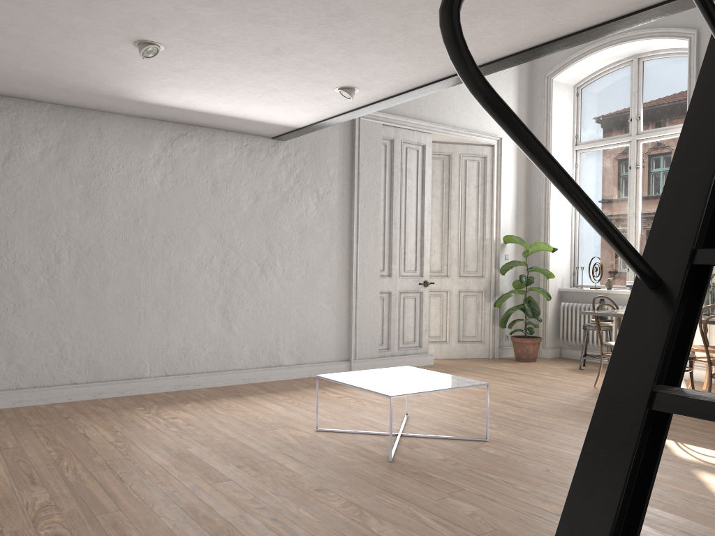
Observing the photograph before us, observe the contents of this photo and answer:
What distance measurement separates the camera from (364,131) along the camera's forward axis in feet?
22.7

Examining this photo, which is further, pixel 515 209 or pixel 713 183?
pixel 515 209

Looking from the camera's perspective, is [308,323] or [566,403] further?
[308,323]

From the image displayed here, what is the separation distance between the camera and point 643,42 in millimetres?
7351

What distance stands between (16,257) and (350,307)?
130 inches

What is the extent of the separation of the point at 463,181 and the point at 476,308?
168cm

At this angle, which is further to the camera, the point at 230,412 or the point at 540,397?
the point at 540,397

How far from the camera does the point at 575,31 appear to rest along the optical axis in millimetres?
3368

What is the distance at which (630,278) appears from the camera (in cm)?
784

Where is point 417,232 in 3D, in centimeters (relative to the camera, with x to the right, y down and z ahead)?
(73, -49, 745)

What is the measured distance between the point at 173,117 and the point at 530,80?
5.23 metres

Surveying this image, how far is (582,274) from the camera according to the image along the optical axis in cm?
822

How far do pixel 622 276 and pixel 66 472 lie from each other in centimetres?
687

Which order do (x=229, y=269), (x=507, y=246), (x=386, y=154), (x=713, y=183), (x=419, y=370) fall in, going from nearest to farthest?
(x=713, y=183) → (x=419, y=370) → (x=229, y=269) → (x=386, y=154) → (x=507, y=246)

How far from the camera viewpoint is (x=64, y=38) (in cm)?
361

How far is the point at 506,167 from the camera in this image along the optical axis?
27.3 feet

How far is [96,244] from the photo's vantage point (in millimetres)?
5296

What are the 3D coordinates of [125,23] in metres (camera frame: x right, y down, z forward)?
(-1.26, -1.36, 3.37)

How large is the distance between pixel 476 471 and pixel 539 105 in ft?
20.5

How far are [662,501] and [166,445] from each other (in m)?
2.88

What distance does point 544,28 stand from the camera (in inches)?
131

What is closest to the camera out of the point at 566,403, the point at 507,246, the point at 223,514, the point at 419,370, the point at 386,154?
the point at 223,514

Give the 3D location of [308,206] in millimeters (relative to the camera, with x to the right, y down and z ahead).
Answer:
(-511, -707, 6524)
